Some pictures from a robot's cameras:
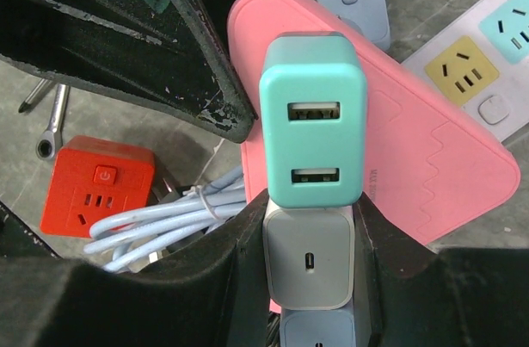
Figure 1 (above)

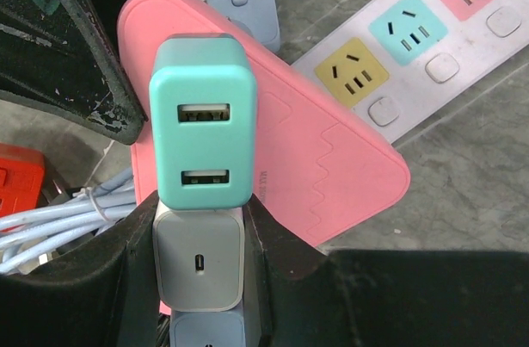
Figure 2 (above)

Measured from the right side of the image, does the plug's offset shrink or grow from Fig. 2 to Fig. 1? Shrink
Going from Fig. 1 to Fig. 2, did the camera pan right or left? Right
